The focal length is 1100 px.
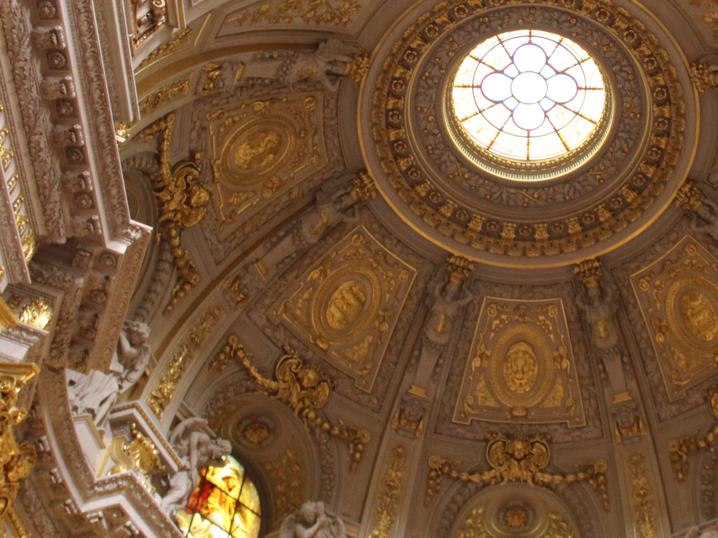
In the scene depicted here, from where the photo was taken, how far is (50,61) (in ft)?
30.5

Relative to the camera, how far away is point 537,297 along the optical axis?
17.6m

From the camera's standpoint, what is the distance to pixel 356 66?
1592cm

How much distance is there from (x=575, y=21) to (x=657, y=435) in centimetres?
640

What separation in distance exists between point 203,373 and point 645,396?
6609 millimetres

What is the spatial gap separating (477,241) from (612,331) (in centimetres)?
259

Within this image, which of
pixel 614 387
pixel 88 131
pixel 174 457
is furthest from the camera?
pixel 614 387

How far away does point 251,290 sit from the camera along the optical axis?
16.3 metres

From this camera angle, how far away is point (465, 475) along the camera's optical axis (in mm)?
16955

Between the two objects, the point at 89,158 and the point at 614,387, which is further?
the point at 614,387

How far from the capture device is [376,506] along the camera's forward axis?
16.4 metres

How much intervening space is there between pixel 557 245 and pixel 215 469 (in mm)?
6282

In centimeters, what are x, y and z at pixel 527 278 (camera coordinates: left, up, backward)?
(-272, -16, -1759)

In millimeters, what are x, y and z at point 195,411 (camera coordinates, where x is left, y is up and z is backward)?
(2177, -1922, -15450)

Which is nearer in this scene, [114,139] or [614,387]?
[114,139]

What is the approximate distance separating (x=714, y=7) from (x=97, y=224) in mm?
8616

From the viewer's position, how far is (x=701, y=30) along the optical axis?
14699 millimetres

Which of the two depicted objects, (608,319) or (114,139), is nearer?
(114,139)

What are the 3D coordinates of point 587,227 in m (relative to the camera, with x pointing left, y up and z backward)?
(-3.63, 0.66, -17.32)

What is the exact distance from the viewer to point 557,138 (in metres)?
17.9

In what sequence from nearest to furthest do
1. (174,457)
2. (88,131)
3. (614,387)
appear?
(88,131) → (174,457) → (614,387)

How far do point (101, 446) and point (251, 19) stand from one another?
5339 millimetres

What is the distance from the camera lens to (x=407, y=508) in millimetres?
16535
